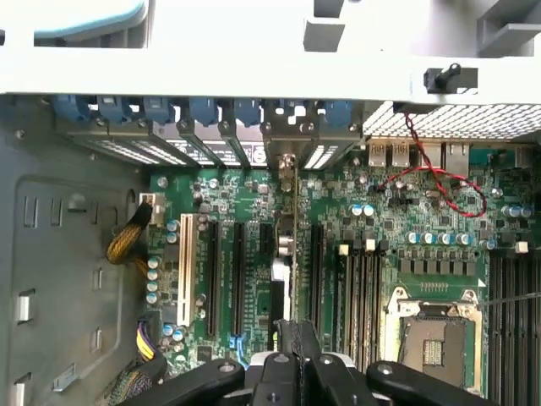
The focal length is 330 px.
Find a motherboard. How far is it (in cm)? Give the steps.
Location: (390, 272)
Opposite edges: (147, 277), (504, 271)
Span in pixels = sqrt((504 - 147)^2 + (277 - 271)^2) = 357 px
True span ≈ 28.4 cm
Depth = focal length * true span / span in pixels = 330 * 28.4 / 357 = 26.3 cm
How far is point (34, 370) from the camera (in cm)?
15.6
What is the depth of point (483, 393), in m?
0.263
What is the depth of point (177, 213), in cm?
27.1
